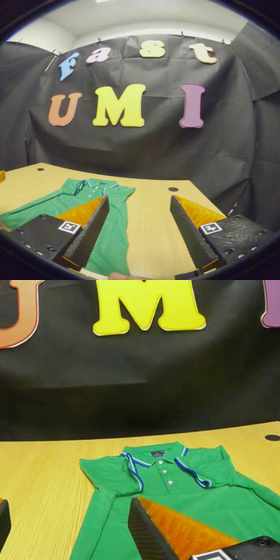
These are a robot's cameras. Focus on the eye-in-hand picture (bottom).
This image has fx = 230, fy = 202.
Determine whether the wooden table at x=30, y=472 is positioned farther from the camera than pixel x=207, y=517.

Yes

For the log: distance between pixel x=207, y=517 and the wooden table at x=30, y=472, in cm?

39.6 cm

How far is pixel x=55, y=396 located from pixel x=142, y=365, in cm?

28.7 cm

Which is farther out, pixel x=158, y=519 or pixel x=232, y=335?

Pixel x=232, y=335

Are the camera and pixel x=55, y=396 less than 100 cm apart?

Yes

Tell me how far into the scene pixel x=142, y=365 sits, measured from the camera. In cm, please.

65.0 cm

